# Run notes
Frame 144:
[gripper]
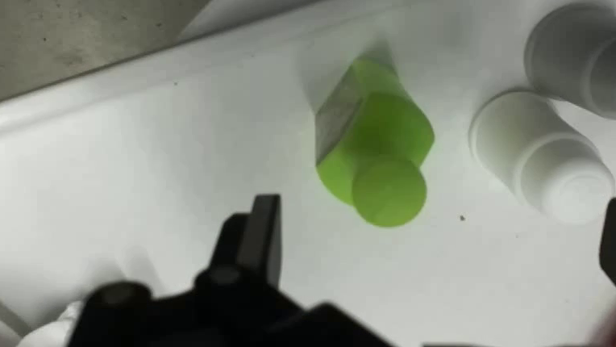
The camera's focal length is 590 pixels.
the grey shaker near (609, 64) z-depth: 20.9 centimeters
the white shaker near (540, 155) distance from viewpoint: 22.2 centimeters
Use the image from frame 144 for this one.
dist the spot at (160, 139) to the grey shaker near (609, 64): 19.2 centimeters
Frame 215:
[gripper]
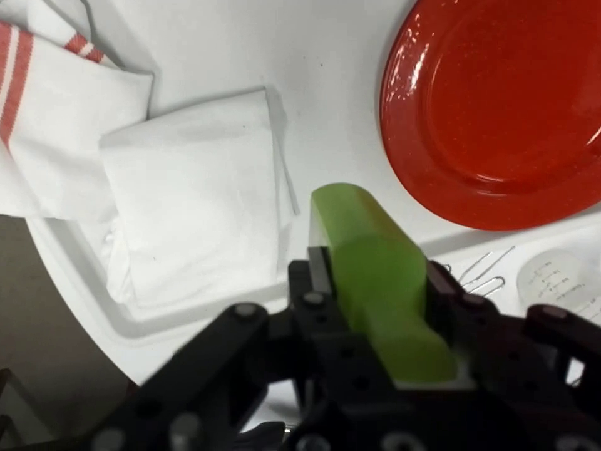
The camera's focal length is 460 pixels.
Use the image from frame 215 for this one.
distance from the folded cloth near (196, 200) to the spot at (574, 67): 33.3 centimeters
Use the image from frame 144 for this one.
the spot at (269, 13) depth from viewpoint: 25.7 centimeters
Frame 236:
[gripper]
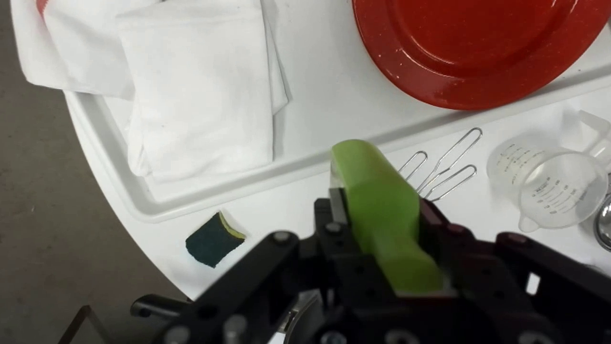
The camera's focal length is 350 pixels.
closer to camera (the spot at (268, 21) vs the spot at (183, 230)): the spot at (268, 21)
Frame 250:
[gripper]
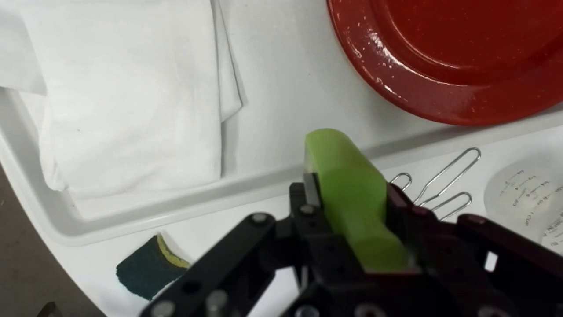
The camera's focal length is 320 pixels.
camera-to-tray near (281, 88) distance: 29.0 centimeters
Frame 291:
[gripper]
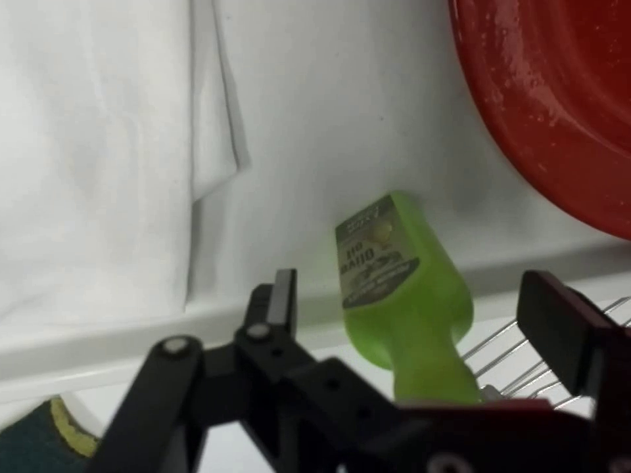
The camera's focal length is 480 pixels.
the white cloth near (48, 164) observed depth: 19.0 centimeters
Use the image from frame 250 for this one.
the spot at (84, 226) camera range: 34.4 centimeters
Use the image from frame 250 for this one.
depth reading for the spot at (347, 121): 29.8 centimeters
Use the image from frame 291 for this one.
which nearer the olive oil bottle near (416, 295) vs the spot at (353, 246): the olive oil bottle near (416, 295)
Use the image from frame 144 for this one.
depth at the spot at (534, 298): 31.4 centimeters
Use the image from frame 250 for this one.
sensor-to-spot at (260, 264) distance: 11.8 centimeters
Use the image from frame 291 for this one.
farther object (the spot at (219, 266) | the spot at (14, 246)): the spot at (219, 266)
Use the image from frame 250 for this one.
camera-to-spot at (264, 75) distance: 28.7 centimeters
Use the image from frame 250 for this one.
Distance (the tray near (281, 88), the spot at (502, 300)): 24.1 centimeters
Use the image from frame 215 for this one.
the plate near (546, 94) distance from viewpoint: 39.7 centimeters
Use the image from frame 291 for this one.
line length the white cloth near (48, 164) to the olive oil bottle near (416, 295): 14.9 centimeters
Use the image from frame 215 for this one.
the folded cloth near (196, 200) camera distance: 40.2 centimeters
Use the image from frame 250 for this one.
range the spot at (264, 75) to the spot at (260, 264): 20.3 centimeters
